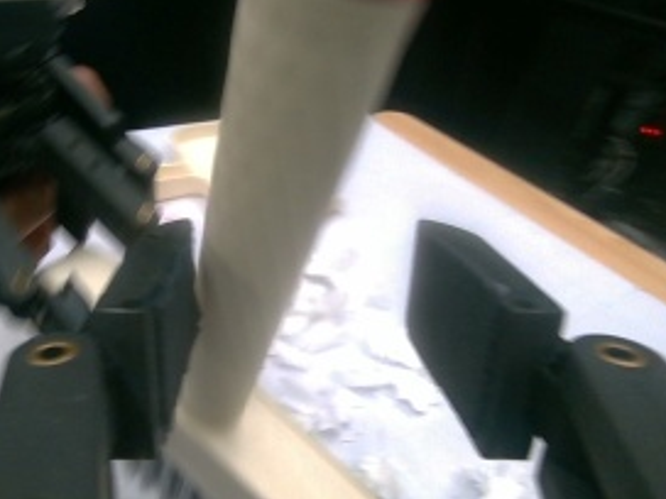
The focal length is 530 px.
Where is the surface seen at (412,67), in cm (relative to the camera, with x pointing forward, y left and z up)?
(171.4, -24.3, 57.3)

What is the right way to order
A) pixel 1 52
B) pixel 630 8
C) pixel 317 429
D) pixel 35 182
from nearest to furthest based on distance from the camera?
pixel 1 52
pixel 35 182
pixel 317 429
pixel 630 8

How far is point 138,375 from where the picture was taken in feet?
0.223

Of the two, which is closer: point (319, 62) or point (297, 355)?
point (319, 62)

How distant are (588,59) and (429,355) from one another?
1798 millimetres

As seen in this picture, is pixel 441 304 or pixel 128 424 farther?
pixel 441 304

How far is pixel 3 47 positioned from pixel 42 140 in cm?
3.0

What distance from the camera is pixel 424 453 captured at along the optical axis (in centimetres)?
28.9

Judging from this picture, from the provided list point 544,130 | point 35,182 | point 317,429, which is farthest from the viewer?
point 544,130

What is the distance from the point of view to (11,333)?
29.5 cm

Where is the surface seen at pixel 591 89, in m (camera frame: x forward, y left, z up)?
(1.695, -0.761, 0.479)

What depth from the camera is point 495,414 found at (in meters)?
0.082

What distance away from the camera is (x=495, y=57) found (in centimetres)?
165.6

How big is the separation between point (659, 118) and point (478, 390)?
1.969 meters

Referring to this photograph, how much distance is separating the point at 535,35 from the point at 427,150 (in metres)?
1.191

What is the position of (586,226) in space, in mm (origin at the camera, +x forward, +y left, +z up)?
(561, -247, 23)

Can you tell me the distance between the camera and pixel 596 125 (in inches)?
69.73

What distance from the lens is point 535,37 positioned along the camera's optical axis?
63.74 inches

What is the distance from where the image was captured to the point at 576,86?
1.697 m

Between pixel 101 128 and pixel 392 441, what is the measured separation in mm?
216

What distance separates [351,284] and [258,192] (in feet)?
1.032

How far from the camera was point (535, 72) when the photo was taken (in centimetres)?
167.6
